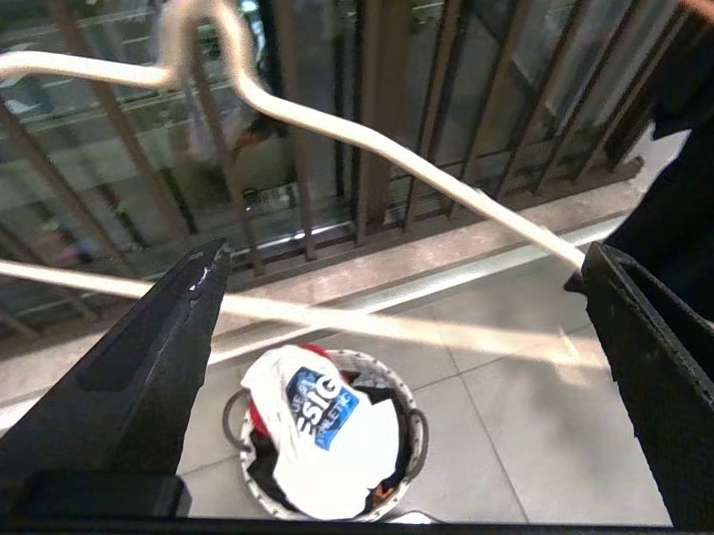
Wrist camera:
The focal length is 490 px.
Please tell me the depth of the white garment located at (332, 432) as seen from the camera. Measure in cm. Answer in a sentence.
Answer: From the lens, the white garment located at (332, 432) is about 96.0 cm away.
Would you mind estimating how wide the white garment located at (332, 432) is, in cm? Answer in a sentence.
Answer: The width of the white garment located at (332, 432) is 32.9 cm.
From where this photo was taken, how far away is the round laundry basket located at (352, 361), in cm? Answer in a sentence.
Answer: The round laundry basket located at (352, 361) appears at a camera distance of 113.3 cm.
